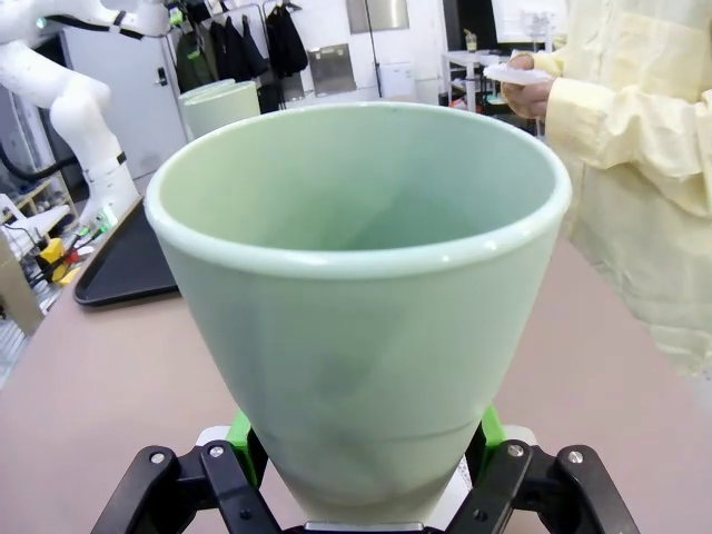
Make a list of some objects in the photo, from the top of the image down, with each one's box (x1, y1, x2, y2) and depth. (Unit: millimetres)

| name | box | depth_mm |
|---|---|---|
| black jacket | [266, 6, 308, 78] | 3394 |
| black jacket | [243, 16, 268, 78] | 3402 |
| black jacket | [225, 17, 253, 81] | 3397 |
| black jacket | [209, 22, 231, 80] | 3165 |
| white side table | [443, 51, 481, 112] | 2641 |
| black tray | [75, 202, 178, 306] | 441 |
| cardboard box | [0, 233, 43, 335] | 578 |

